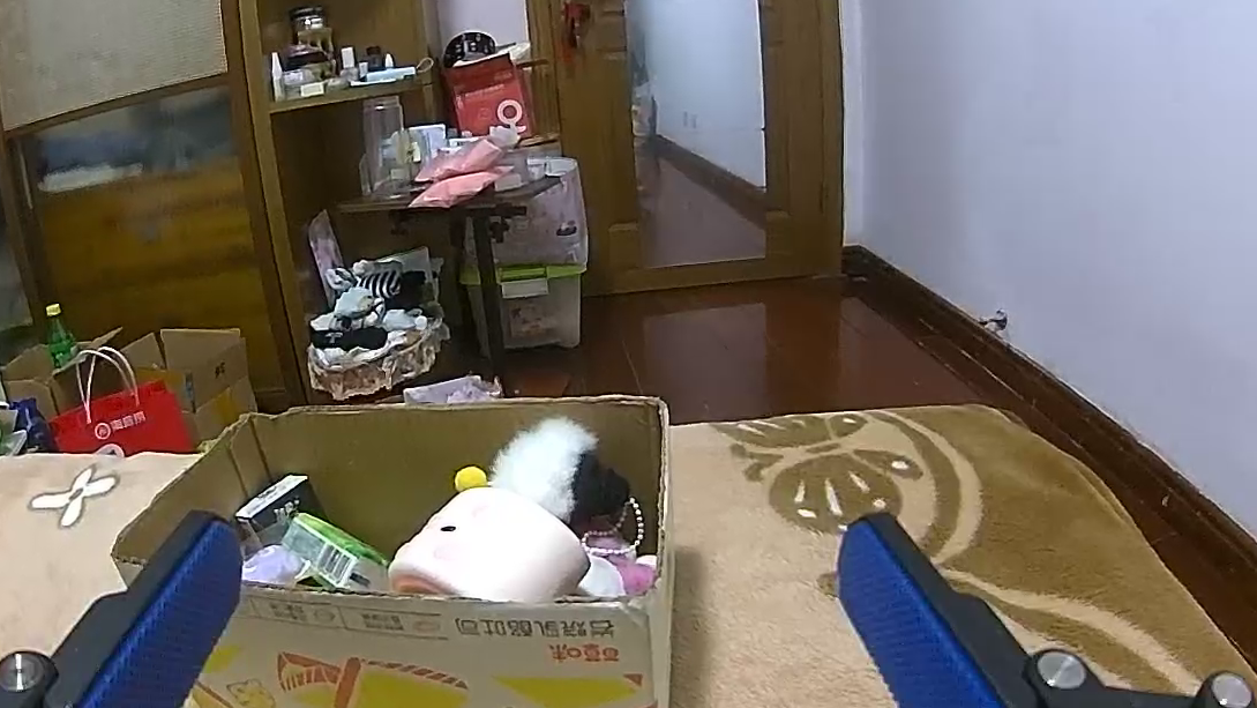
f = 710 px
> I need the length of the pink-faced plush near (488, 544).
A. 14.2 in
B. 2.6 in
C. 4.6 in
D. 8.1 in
B
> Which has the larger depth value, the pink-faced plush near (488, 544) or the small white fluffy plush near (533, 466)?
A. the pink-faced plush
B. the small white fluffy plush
B
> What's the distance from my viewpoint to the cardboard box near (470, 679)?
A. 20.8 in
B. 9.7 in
B
